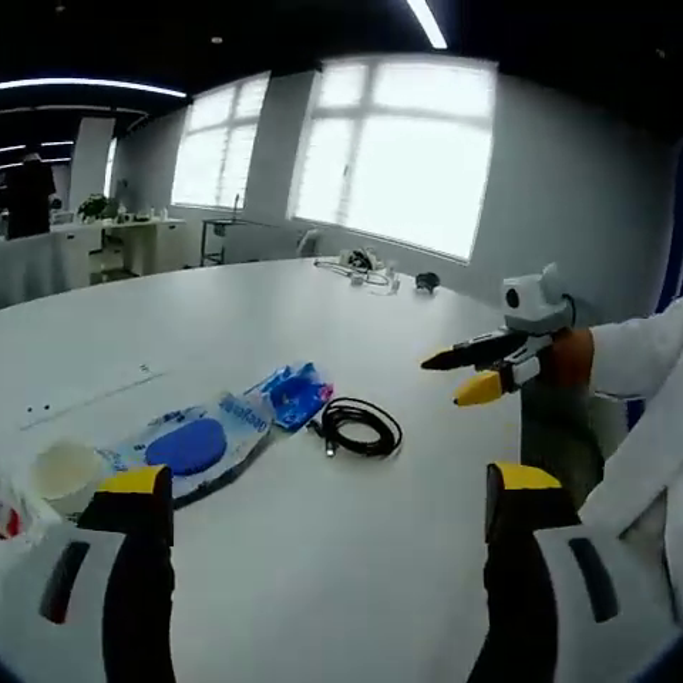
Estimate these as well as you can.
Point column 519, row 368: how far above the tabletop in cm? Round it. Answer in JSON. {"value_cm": 19}
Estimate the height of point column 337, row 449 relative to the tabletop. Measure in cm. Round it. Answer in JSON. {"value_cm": 0}
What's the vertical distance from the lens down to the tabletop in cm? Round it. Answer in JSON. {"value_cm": 29}
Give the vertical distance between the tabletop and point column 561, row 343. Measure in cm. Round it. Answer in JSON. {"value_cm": 22}
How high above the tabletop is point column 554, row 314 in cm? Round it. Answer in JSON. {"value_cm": 25}
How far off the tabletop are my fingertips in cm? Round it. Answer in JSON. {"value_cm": 19}
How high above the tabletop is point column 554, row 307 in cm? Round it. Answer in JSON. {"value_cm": 26}
